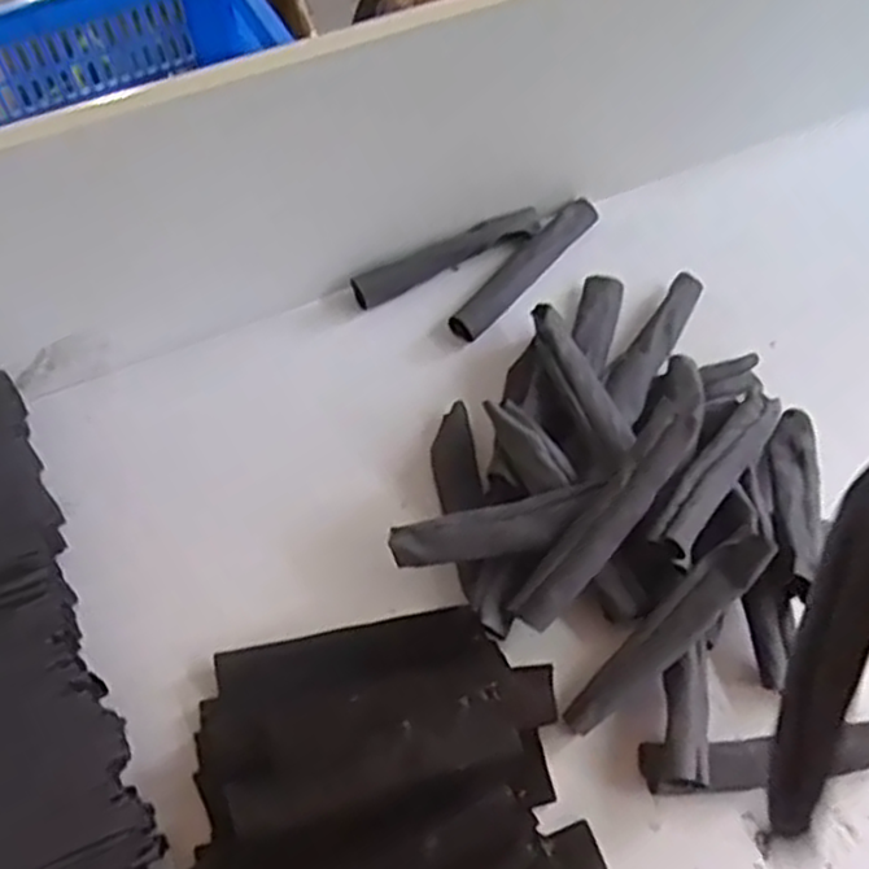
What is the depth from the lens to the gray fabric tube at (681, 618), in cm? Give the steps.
Edge pixels: (761, 536), (571, 732)
Real span parallel to the image plane ≈ 19.1 cm
Span in pixels = √((761 - 571)² + (732 - 536)²) = 273 px
Focal length ≈ 910 px
Depth = focal length · real span / span in pixels = 910 · 19.1 / 273 = 63.7 cm
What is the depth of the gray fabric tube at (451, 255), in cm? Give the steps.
Edge pixels: (354, 295), (539, 218)
Real span parallel to the image plane ≈ 18.1 cm
Span in pixels = √((539 - 354)² + (295 - 218)²) = 200 px
Depth = focal length · real span / span in pixels = 910 · 18.1 / 200 = 82.4 cm
